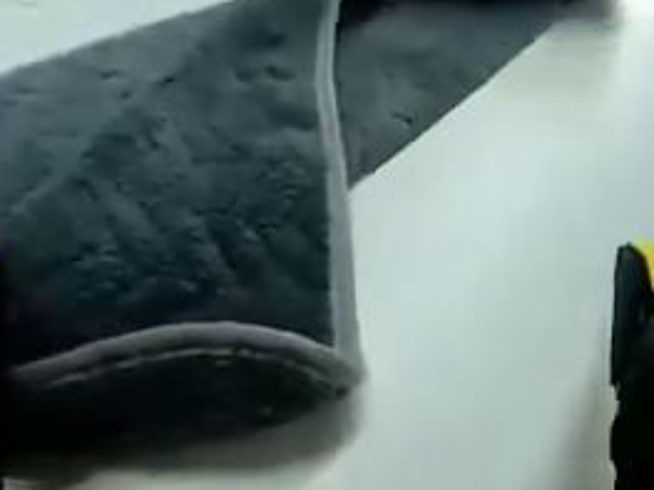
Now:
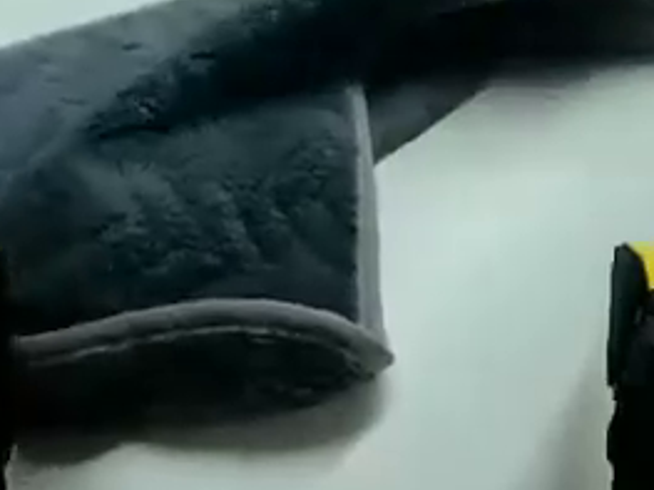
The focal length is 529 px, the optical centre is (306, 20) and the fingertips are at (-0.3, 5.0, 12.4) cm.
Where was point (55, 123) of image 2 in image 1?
[34, 154]
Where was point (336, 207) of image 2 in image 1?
[309, 228]
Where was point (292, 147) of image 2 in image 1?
[262, 168]
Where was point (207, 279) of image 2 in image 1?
[181, 305]
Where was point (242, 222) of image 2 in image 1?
[215, 246]
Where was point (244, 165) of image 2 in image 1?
[216, 188]
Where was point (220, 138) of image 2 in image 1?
[191, 161]
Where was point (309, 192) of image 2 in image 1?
[281, 213]
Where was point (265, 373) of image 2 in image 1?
[228, 395]
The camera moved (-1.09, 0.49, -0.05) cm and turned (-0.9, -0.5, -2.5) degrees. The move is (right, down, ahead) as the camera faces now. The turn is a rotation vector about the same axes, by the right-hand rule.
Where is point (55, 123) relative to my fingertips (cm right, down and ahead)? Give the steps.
In image 1: (34, 154)
Lens distortion: too large to triangulate
Estimated depth ~ 20.0 cm
Right of the camera ~ -10.4 cm
Down from the camera ~ 4.3 cm
From the fingertips = (right, down, depth) - fingertips = (-10.4, 4.3, 20.0) - (-0.3, 5.0, 12.4) = (-10.1, -0.7, 7.6) cm
Would closing now pinch that exact spot? no
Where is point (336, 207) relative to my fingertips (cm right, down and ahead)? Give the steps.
In image 1: (309, 228)
Lens distortion: too large to triangulate
Estimated depth ~ 17.4 cm
Right of the camera ~ 1.1 cm
Down from the camera ~ 6.4 cm
From the fingertips = (right, down, depth) - fingertips = (1.1, 6.4, 17.4) - (-0.3, 5.0, 12.4) = (1.4, 1.4, 5.0) cm
Would closing now pinch that exact spot? no
